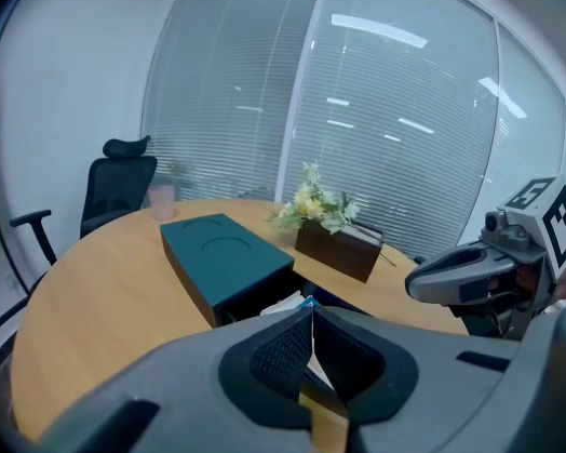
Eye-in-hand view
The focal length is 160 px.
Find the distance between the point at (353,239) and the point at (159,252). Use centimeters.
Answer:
42.7 centimeters.
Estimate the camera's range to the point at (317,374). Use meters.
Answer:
0.142 meters.
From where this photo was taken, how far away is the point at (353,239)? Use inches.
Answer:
12.7 inches.
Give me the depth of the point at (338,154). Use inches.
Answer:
26.8 inches.
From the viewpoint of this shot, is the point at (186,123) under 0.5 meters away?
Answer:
No.
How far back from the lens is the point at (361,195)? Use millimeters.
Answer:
715 millimeters.
